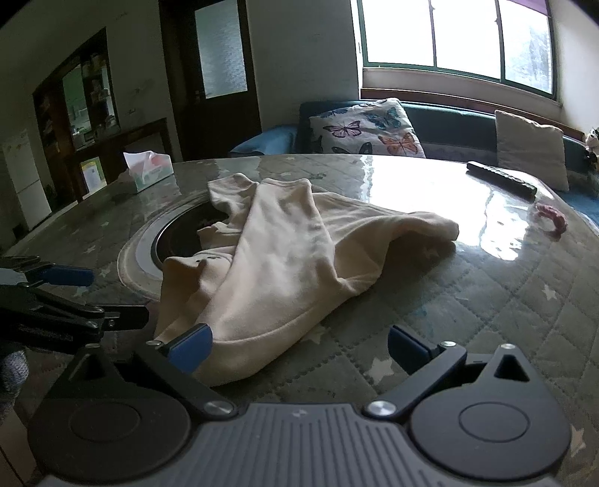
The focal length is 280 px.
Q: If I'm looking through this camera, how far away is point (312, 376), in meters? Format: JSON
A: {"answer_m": 0.189}
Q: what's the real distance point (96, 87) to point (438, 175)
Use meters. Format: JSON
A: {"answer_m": 3.641}
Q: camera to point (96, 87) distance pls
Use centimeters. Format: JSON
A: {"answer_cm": 214.4}
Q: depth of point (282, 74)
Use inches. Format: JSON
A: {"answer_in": 69.4}
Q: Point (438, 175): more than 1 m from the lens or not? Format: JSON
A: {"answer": false}
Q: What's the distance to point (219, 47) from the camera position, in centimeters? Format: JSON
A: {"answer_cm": 201.1}
